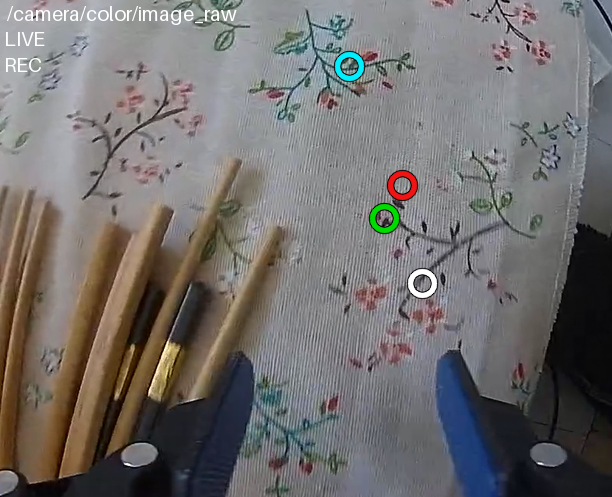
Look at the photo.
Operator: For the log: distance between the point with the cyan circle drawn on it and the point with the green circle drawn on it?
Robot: 2.2 inches.
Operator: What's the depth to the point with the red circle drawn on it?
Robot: 6.3 inches.
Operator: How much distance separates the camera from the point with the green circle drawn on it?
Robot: 6.2 inches.
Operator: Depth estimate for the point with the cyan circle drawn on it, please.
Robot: 6.4 inches.
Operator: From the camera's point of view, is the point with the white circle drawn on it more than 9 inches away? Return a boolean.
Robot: False
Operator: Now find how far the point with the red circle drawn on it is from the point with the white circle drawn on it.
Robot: 1.3 inches.
